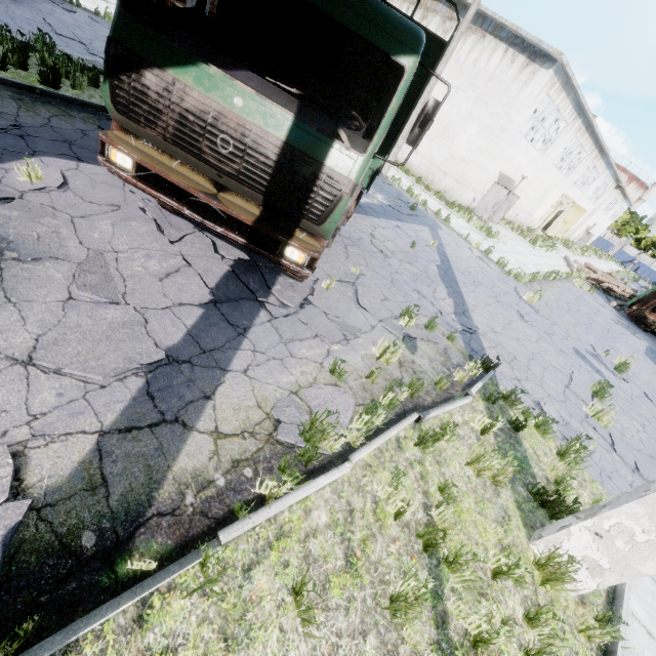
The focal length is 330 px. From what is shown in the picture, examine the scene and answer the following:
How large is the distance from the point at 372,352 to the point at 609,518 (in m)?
3.37

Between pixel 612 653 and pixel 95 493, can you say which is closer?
pixel 95 493

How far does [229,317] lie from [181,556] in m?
2.77

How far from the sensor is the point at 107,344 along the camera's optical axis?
3338 mm

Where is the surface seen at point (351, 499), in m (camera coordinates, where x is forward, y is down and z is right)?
(3.38, 1.77, 0.24)

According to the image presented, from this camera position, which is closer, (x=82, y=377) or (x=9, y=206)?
(x=82, y=377)

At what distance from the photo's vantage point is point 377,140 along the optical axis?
347 cm

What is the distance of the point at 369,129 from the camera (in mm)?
5242

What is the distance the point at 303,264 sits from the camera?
420 cm

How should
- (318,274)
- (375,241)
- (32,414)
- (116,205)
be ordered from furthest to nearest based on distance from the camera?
1. (375,241)
2. (318,274)
3. (116,205)
4. (32,414)

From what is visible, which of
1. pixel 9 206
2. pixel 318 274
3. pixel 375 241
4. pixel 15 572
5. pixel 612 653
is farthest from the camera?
pixel 375 241

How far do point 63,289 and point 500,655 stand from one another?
5651 millimetres

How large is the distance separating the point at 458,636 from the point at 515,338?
757cm

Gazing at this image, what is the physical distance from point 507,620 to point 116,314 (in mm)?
5063

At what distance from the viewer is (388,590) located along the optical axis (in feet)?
9.58

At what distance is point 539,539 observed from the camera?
3.92 metres

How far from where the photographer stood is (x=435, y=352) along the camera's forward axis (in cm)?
639

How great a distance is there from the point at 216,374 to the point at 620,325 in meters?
21.9

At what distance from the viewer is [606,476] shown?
5961 mm

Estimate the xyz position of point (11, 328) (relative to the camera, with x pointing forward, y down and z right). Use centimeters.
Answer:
(307, 0, -296)

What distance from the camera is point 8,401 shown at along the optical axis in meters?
2.65

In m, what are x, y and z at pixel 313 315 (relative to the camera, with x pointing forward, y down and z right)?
(5.36, -0.21, -0.24)
